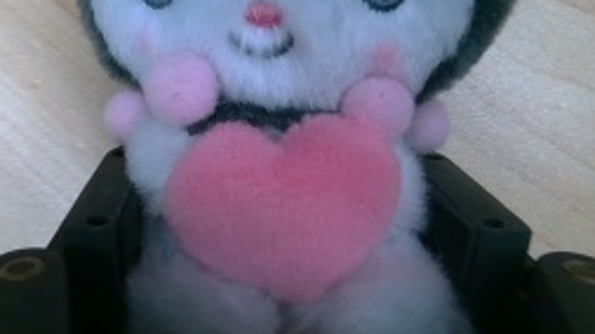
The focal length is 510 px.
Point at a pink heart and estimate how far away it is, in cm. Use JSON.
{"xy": [281, 208], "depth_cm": 5.9}
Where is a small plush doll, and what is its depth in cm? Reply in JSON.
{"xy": [295, 3], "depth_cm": 6.0}
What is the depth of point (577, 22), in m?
0.115
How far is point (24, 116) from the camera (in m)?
0.114
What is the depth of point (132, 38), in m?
0.067
